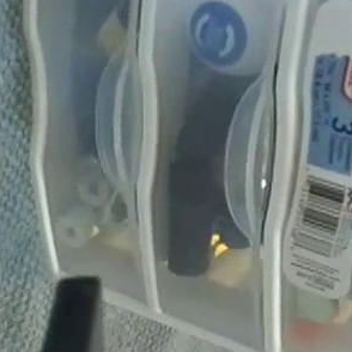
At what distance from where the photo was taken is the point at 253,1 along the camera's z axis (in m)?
0.28

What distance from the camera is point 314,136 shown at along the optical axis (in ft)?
0.92

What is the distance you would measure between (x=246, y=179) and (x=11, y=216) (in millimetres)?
106

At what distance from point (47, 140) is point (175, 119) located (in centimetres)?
6.4

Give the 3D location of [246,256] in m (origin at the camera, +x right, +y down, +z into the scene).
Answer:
(0.025, 0.029, 0.312)

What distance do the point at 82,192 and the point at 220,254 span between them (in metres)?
0.07

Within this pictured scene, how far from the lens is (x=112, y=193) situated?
1.126 feet

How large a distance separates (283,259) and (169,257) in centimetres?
5.4

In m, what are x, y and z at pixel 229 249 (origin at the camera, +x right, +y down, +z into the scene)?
(0.019, 0.027, 0.316)

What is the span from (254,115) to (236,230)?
4.6 centimetres

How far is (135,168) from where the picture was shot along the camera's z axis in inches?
12.69

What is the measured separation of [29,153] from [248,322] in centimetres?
10.8

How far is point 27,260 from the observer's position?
1.184ft

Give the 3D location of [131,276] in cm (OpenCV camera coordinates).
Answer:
(-1.8, 4.1, 35.1)

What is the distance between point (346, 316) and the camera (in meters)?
0.29

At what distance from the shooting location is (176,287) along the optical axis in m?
0.34

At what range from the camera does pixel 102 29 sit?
0.34 m

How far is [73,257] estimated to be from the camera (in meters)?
0.37
